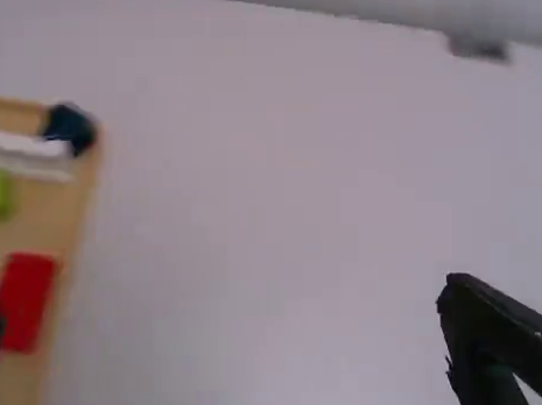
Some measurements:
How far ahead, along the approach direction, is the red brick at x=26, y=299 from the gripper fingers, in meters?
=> 0.160 m.
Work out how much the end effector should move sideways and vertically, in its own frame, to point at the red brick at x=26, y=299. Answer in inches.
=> Left: 5.3 in and down: 6.5 in.
